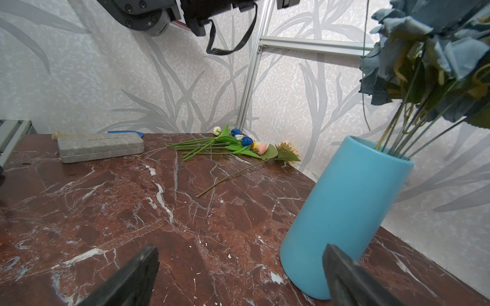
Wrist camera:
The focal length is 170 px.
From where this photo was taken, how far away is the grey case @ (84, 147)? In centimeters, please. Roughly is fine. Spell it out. Thirty-eight centimetres.
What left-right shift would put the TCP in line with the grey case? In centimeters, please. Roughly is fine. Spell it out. Thirty-four centimetres to the left.
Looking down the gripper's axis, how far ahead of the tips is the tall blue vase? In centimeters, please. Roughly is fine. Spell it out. Nine centimetres.
